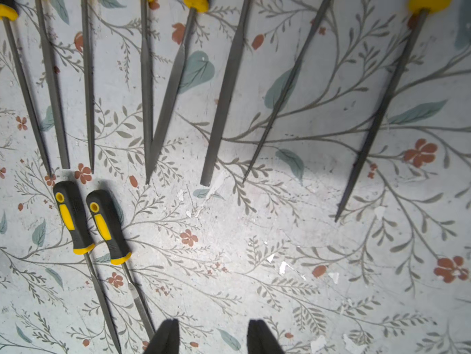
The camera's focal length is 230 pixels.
Robot, how far are your fingertips from the blade @ 178,64?
A) 15 cm
B) 5 cm
C) 9 cm
A

